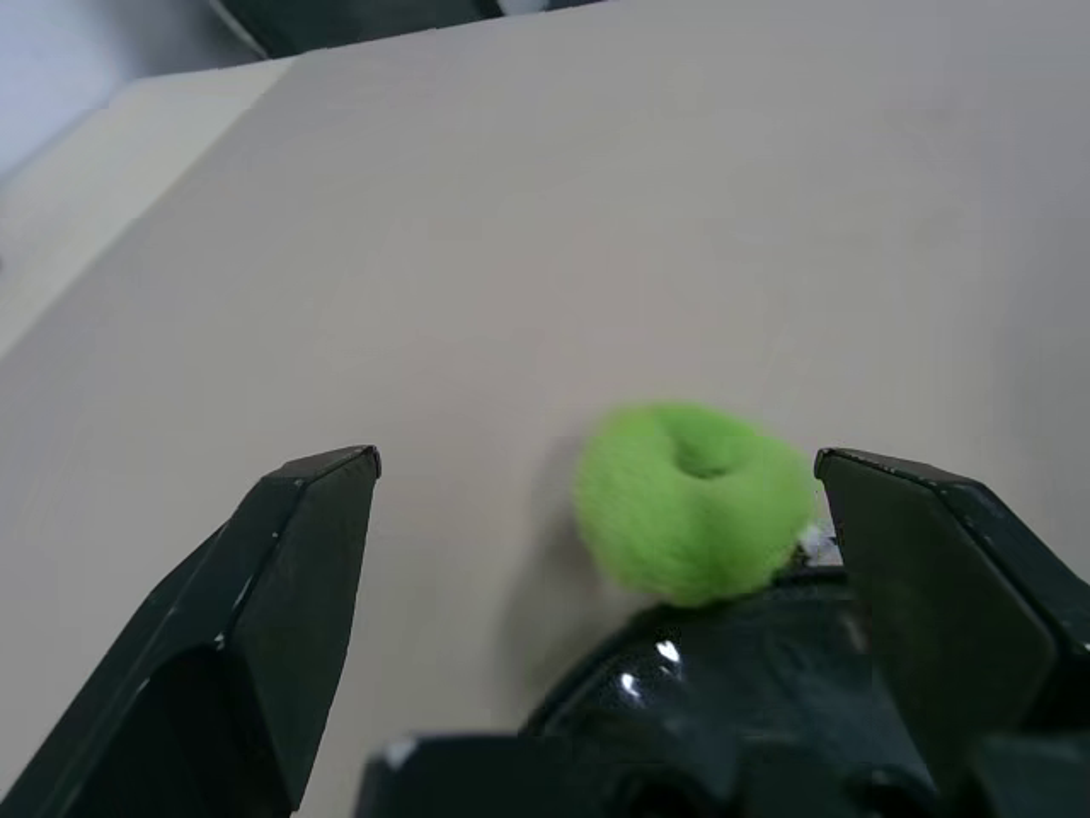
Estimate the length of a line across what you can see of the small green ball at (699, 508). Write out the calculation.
True size: about 5.0 cm
Edges: (675, 402), (720, 600)
Apparent size = sqrt((720 - 675)^2 + (600 - 402)^2) = 203 px
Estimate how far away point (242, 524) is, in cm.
7.1
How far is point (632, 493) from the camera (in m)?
0.154
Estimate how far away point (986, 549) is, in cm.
6.8
